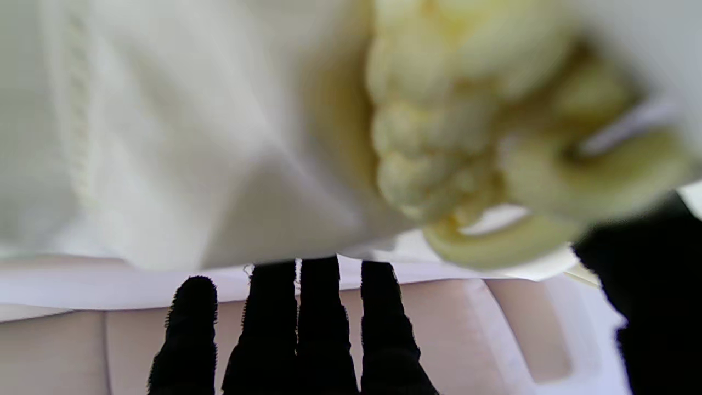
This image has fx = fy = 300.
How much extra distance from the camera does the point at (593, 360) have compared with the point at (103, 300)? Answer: 4.1 inches
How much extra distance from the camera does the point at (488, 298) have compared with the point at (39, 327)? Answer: 4.0 inches
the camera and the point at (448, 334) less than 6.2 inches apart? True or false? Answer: false
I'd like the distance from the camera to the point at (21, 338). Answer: 10.5 inches
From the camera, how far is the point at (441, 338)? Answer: 13.6 inches
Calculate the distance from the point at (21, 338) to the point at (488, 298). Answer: 19.3 inches
